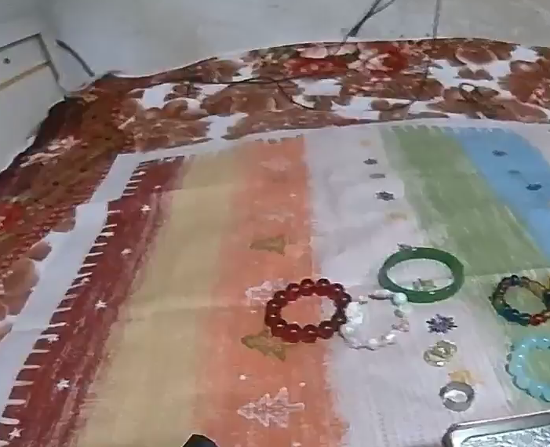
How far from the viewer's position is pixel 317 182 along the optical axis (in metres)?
0.606

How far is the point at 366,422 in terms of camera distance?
275mm

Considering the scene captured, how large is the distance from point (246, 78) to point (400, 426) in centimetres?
91.8

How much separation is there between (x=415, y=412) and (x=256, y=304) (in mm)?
171

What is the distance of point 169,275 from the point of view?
1.529 ft

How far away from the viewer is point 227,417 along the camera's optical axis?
11.62 inches

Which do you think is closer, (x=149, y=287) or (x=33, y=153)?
(x=149, y=287)

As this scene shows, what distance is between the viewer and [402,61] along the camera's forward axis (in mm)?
1041

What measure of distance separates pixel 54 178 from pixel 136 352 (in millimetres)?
492

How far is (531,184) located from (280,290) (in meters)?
0.361

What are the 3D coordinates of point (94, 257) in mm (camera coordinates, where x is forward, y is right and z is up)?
(523, -208, -30)

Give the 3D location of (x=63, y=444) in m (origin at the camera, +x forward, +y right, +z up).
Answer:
(0.289, -0.157, -0.139)

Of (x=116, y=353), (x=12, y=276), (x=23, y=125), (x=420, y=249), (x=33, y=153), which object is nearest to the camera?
(x=116, y=353)

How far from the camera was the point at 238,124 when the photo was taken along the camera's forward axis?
33.76 inches

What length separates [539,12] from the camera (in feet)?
3.321

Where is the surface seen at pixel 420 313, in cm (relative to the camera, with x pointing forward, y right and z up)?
(36.4, 11.5, -7.1)

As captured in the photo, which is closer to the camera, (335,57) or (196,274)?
(196,274)

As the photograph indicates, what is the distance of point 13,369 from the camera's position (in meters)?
0.365

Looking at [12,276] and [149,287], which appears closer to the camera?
[149,287]

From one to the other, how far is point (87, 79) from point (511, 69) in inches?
41.41

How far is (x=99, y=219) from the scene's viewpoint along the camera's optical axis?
604 millimetres

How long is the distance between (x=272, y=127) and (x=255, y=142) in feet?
0.221

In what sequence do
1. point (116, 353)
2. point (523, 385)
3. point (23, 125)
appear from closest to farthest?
point (523, 385)
point (116, 353)
point (23, 125)
